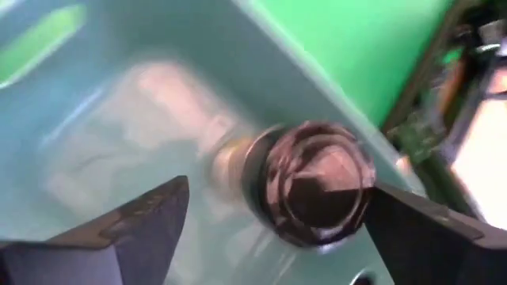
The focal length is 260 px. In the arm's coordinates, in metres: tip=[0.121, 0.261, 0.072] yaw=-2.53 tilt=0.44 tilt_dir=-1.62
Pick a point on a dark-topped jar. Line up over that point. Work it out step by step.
Dark-topped jar: at (312, 181)
Where the gripper would land: (277, 186)
Error right in the image ≈ 0.003 m
Error up in the image ≈ 0.006 m
Image right, in the arm's axes = (cos(yaw), sin(yaw)) = (cos(-2.53), sin(-2.53)) = (-0.819, -0.574)
Image up, in the arm's axes = (-sin(yaw), cos(yaw)) = (0.574, -0.819)
Move = error right · image right + error up · image up = 0.003 · (-0.819, -0.574) + 0.006 · (0.574, -0.819) = (0.001, -0.007) m
Goal = tip + move = (0.121, 0.261) + (0.001, -0.007) = (0.122, 0.254) m
Length of the move = √(0.001² + (-0.007)²) = 0.007 m
Lined up to begin with (within 0.02 m)? 0.007 < 0.02, so yes
